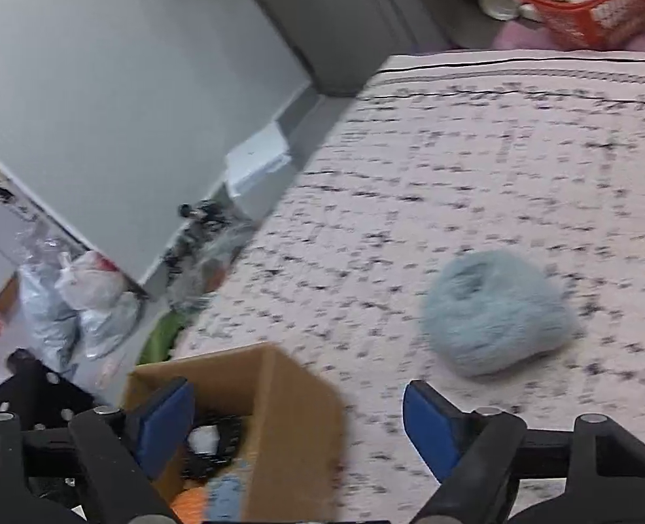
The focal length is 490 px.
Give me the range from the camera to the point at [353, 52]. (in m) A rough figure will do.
1.38 m.

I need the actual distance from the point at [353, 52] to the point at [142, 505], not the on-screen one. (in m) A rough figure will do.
1.49 m.

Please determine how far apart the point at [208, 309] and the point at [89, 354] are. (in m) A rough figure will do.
1.09 m.

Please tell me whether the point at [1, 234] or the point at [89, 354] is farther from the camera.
The point at [1, 234].

